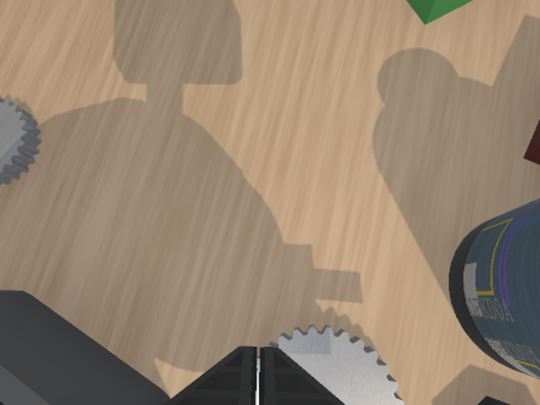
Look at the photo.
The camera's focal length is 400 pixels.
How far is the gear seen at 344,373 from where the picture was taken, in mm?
Looks like 136 millimetres.
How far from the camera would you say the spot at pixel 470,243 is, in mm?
143 millimetres, roughly.
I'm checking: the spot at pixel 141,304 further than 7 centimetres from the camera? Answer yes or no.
yes
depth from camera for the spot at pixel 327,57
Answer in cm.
Around 17.8 centimetres.
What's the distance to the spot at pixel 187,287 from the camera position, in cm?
Its depth is about 16.0 centimetres.
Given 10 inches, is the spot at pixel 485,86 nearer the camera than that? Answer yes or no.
yes
